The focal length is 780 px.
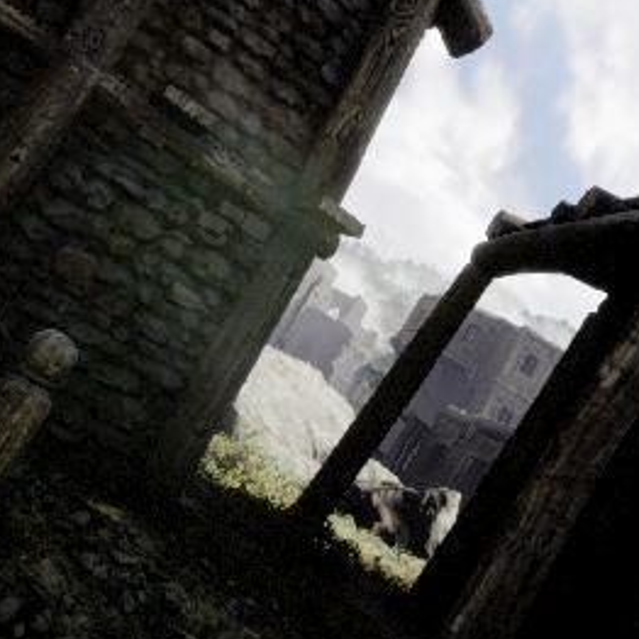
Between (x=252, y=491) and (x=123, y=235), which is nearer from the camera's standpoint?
(x=123, y=235)

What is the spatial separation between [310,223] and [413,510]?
30.5ft

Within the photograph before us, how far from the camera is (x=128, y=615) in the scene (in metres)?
4.86

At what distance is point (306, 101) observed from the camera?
23.7 feet

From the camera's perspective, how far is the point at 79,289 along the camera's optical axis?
649 centimetres

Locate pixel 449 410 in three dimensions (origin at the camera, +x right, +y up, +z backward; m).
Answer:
(3.75, -2.51, -23.04)

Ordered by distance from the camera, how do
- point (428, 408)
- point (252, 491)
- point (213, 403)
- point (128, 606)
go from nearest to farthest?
1. point (128, 606)
2. point (213, 403)
3. point (252, 491)
4. point (428, 408)

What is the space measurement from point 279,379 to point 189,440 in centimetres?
956

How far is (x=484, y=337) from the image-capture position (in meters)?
38.6

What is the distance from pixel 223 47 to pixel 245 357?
278 cm

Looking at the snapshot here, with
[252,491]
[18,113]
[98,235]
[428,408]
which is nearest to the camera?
[18,113]

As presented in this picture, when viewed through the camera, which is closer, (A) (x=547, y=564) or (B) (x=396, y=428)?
(A) (x=547, y=564)

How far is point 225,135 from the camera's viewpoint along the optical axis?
690cm

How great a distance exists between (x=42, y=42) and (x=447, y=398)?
112ft

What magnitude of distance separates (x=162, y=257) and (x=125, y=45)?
1.83 m

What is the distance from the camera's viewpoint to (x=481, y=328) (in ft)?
126

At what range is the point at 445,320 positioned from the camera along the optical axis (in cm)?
1062

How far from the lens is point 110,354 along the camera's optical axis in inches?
266

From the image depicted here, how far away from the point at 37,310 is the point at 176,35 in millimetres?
2622

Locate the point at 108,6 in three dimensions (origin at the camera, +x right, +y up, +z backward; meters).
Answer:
(-1.74, 2.59, -6.14)

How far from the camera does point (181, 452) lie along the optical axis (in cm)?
705

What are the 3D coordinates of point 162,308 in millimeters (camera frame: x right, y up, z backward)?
(-1379, 130, -6854)

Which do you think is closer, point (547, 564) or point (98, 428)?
point (547, 564)
